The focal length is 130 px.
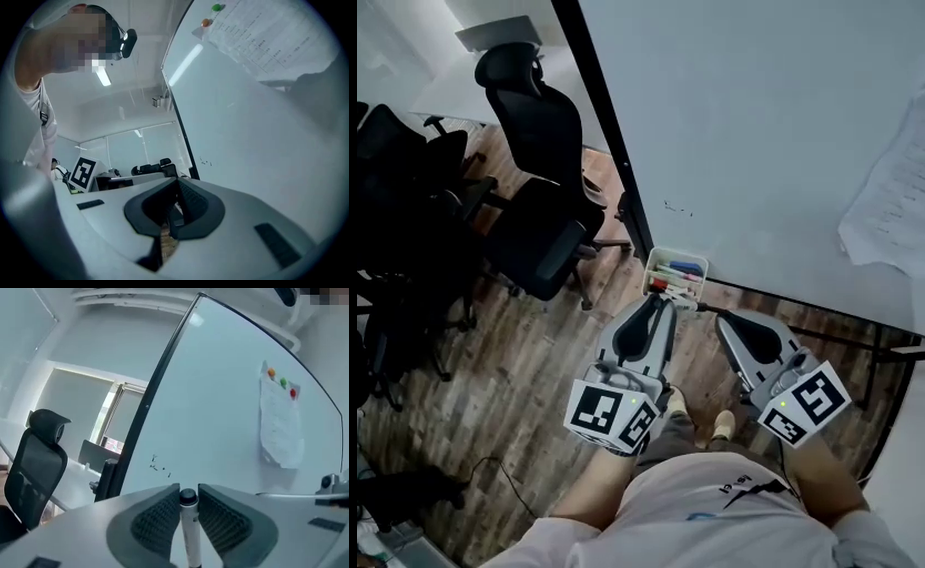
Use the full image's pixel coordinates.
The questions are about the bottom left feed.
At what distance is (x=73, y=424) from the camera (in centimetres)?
132.7

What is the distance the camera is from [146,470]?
227 mm

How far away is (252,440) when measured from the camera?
271mm

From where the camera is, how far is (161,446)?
0.24 metres

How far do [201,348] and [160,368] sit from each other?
0.12m

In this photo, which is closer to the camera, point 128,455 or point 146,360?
point 128,455

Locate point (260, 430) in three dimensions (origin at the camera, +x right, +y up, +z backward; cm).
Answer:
(21.2, -0.7, -27.6)

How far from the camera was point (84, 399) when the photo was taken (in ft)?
4.56

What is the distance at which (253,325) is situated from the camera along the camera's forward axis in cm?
32.7

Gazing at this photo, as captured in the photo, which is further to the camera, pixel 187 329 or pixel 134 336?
pixel 134 336

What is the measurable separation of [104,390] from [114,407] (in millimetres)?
266

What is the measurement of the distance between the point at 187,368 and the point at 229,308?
325 mm

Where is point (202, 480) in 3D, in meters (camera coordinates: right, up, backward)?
(0.054, -0.107, -0.242)

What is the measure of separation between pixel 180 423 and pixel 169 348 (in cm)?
17.3

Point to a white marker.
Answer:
[189,537]

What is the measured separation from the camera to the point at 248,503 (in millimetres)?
64

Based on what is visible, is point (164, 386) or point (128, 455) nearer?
point (128, 455)

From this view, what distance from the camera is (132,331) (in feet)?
4.50
